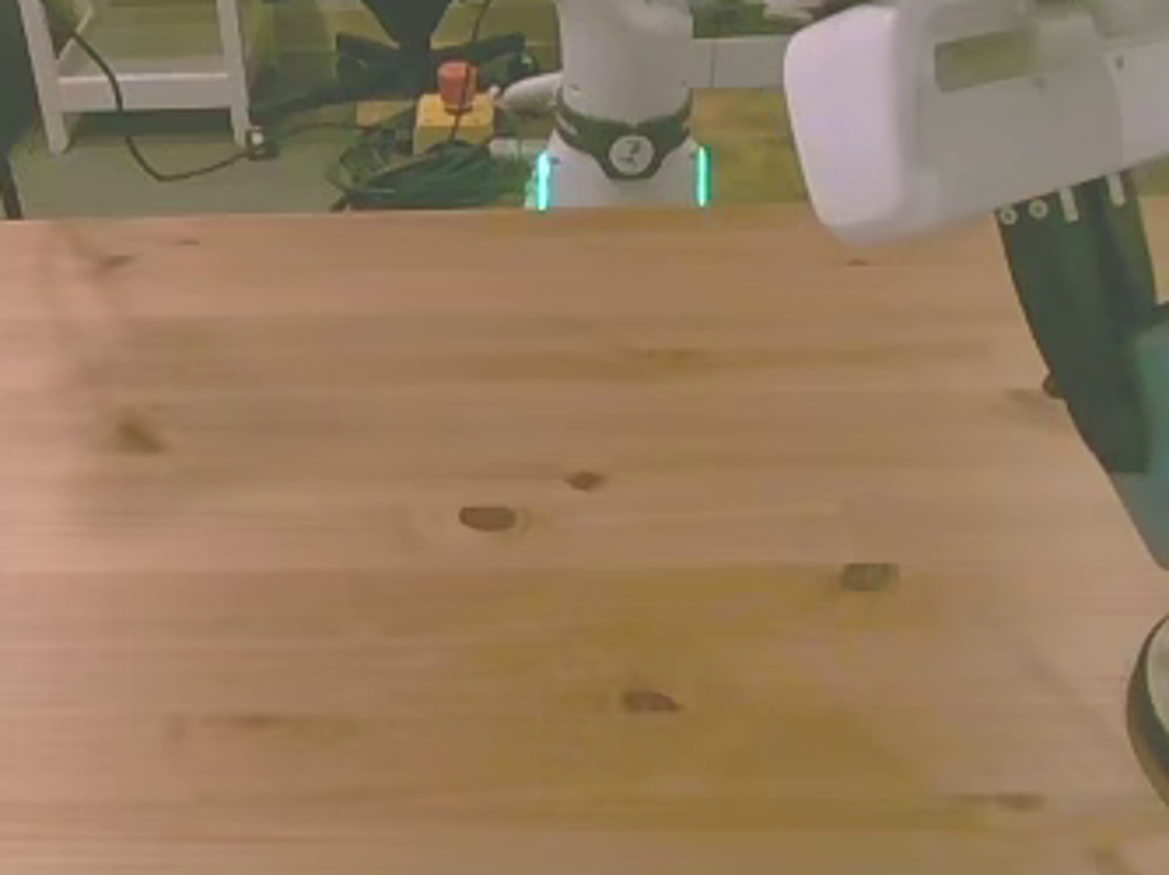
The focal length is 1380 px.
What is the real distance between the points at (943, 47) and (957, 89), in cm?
1.4
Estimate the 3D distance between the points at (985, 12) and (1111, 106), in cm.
6.5
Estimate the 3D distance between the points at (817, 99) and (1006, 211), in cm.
8.7
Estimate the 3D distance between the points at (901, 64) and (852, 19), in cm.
2.2
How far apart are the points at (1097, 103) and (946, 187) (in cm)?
8.3
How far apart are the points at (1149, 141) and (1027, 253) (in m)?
0.060
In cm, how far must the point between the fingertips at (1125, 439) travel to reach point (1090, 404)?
1.9
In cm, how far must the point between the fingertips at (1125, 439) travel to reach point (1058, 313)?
5.2
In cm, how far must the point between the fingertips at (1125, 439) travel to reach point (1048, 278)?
6.5
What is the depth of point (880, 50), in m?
0.407
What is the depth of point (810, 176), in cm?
43.5
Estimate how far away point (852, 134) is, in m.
0.418
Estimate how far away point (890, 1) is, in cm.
40.7
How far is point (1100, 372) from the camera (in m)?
0.461
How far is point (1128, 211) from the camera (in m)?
0.472
